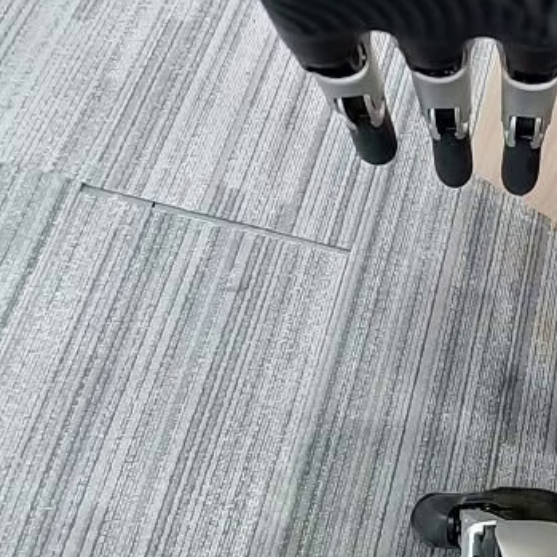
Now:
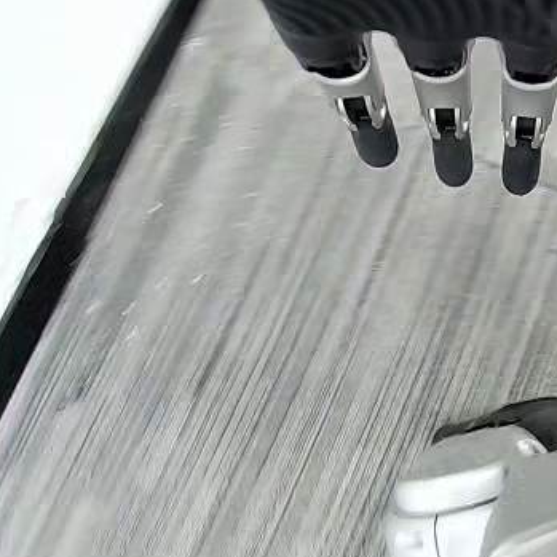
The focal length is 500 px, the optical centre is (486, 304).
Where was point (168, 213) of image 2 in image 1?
out of view
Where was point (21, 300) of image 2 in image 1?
out of view
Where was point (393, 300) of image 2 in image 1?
[36, 352]
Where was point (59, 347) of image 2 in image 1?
out of view
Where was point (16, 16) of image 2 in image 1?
out of view
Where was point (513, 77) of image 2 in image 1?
on the gripper
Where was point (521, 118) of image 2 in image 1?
on the gripper
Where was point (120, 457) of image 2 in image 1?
out of view
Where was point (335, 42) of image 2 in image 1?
on the gripper
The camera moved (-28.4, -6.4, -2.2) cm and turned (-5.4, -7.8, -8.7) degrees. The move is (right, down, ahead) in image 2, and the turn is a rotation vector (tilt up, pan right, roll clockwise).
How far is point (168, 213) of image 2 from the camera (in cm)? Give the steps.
In image 1: out of view, so can't triangulate
Depth ~ 61.1 cm
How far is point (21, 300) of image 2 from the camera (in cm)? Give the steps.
In image 1: out of view, so can't triangulate
Depth ~ 58.3 cm
